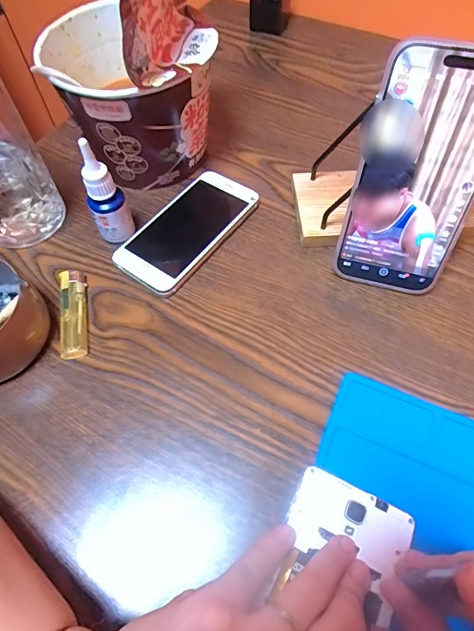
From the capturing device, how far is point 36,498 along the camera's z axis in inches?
10.28

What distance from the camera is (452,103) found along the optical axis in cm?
24.9

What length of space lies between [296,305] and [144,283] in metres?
0.126

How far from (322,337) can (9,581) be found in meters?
0.238

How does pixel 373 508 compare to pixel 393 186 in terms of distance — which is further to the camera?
pixel 393 186

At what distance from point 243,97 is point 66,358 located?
1.115 feet

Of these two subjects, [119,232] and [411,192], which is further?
[119,232]

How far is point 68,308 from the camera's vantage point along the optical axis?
1.057ft

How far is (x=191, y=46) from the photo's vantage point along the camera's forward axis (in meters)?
0.331

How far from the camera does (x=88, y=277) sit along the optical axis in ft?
1.134

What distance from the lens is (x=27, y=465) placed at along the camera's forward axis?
0.270 meters

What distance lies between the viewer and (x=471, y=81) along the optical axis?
0.788 ft

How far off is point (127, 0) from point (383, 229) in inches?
9.13

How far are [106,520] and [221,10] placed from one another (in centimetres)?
64.1

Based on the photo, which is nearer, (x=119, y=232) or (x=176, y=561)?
(x=176, y=561)

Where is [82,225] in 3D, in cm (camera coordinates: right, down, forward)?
(-14.4, -8.4, 37.9)

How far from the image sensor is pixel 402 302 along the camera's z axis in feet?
1.085

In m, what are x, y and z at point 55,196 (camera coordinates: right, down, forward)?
(-0.162, -0.106, 0.364)

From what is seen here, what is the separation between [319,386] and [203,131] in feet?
0.841

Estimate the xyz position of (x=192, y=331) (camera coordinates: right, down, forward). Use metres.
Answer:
(-0.035, 0.013, 0.321)

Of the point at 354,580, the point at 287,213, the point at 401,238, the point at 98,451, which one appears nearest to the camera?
the point at 354,580

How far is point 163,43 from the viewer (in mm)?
325

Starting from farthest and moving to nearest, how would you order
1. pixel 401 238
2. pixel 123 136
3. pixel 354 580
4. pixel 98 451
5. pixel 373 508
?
pixel 123 136 → pixel 401 238 → pixel 98 451 → pixel 373 508 → pixel 354 580
